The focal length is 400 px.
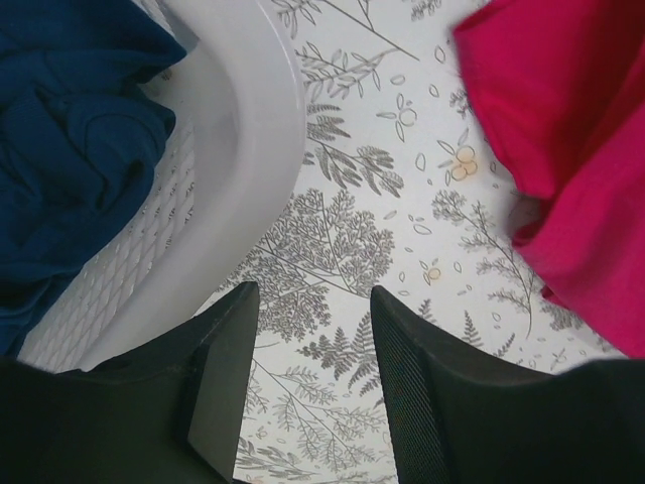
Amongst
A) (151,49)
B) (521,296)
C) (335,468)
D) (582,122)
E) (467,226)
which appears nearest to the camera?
(151,49)

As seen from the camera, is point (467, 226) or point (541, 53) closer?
point (541, 53)

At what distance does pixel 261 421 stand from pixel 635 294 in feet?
0.81

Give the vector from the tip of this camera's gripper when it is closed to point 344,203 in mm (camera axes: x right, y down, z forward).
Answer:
(17, -40, 58)

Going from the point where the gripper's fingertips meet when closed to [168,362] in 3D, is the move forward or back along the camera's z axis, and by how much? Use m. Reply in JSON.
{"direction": "back", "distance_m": 0.074}

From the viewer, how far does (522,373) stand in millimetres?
69

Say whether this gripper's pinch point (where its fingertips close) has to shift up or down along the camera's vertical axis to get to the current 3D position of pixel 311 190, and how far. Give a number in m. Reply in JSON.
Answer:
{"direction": "up", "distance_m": 0.046}

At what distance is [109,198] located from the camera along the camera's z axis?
0.18m

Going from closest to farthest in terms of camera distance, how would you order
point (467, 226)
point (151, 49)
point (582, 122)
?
point (151, 49), point (582, 122), point (467, 226)

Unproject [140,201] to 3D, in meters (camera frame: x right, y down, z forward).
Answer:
(-0.082, -0.021, 0.186)

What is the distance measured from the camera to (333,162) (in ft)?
0.64

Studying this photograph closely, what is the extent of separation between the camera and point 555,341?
26.9cm

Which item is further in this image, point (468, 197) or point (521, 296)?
point (521, 296)

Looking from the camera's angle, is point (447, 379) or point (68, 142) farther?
point (68, 142)

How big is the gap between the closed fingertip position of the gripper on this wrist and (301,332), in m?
0.11

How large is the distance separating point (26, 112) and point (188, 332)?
14.2cm

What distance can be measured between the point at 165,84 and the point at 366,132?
3.67 inches

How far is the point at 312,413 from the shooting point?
29.0 centimetres

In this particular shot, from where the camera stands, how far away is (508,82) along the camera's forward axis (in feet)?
0.59

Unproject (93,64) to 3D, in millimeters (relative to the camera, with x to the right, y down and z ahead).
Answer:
(-92, -75, 162)

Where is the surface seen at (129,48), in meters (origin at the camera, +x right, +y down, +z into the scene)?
(-0.076, -0.081, 0.161)

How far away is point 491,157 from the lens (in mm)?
200

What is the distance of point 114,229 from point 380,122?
0.455 ft

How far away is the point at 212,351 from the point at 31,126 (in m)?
0.15

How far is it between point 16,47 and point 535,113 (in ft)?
0.76

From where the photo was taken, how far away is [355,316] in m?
0.25

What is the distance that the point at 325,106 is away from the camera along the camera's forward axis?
18.2 cm
